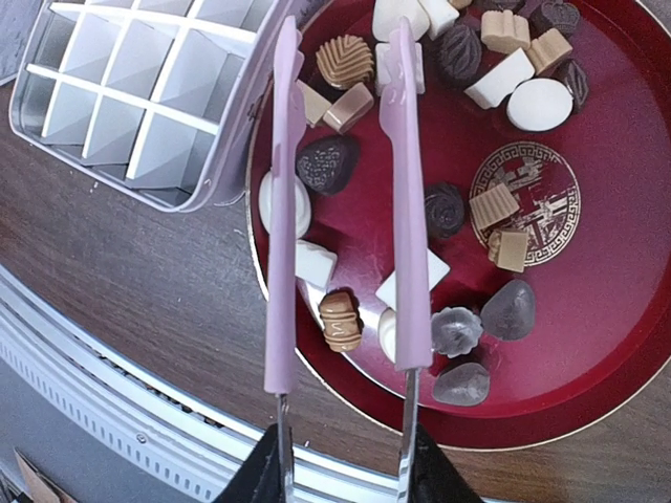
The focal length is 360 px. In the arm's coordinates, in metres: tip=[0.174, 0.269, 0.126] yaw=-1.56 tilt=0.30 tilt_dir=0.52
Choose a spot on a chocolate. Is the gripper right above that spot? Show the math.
Chocolate: at (327, 162)
Where the gripper would land: (374, 313)
Error right in the picture ≈ -0.022 m
Error up in the picture ≈ 0.083 m
Picture right, in the arm's axes = (cos(yaw), sin(yaw)) = (cos(-1.56), sin(-1.56)) = (0.011, -1.000)
Picture up, in the arm's axes = (-sin(yaw), cos(yaw)) = (1.000, 0.011)
Move = error right · picture right + error up · picture up = -0.022 · (0.011, -1.000) + 0.083 · (1.000, 0.011) = (0.083, 0.023) m
Target = tip + move = (0.174, 0.269) + (0.083, 0.023) = (0.257, 0.292) m
Distance to move = √(0.083² + 0.023²) = 0.086 m
Lined up (within 0.02 m)? 0.086 ≥ 0.02, so no
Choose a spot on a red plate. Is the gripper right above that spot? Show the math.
Red plate: at (598, 345)
Where the gripper would land: (374, 313)
Error right in the picture ≈ 0.153 m
Error up in the picture ≈ -0.028 m
Picture right, in the arm's axes = (cos(yaw), sin(yaw)) = (cos(-1.56), sin(-1.56)) = (0.011, -1.000)
Picture up, in the arm's axes = (-sin(yaw), cos(yaw)) = (1.000, 0.011)
Move = error right · picture right + error up · picture up = 0.153 · (0.011, -1.000) + (-0.028) · (1.000, 0.011) = (-0.026, -0.153) m
Target = tip + move = (0.174, 0.269) + (-0.026, -0.153) = (0.148, 0.116) m
Distance to move = √((-0.026)² + (-0.153)²) = 0.155 m
Lined up (within 0.02 m)? 0.155 ≥ 0.02, so no
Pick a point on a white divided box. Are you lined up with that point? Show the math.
White divided box: at (129, 84)
Where the gripper would land: (374, 313)
Error right in the picture ≈ -0.137 m
Error up in the picture ≈ 0.139 m
Picture right, in the arm's axes = (cos(yaw), sin(yaw)) = (cos(-1.56), sin(-1.56)) = (0.011, -1.000)
Picture up, in the arm's axes = (-sin(yaw), cos(yaw)) = (1.000, 0.011)
Move = error right · picture right + error up · picture up = -0.137 · (0.011, -1.000) + 0.139 · (1.000, 0.011) = (0.137, 0.139) m
Target = tip + move = (0.174, 0.269) + (0.137, 0.139) = (0.311, 0.408) m
Distance to move = √(0.137² + 0.139²) = 0.195 m
Lined up (within 0.02 m)? 0.195 ≥ 0.02, so no
